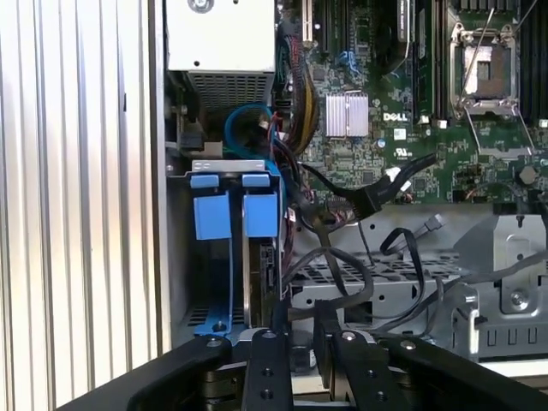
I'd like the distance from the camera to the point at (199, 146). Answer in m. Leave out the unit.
0.220

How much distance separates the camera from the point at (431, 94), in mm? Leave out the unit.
325

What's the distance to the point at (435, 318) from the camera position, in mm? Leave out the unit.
260

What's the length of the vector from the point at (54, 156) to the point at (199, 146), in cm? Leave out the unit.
22.0

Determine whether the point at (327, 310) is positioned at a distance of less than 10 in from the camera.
yep

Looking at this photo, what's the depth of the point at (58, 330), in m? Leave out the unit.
0.353

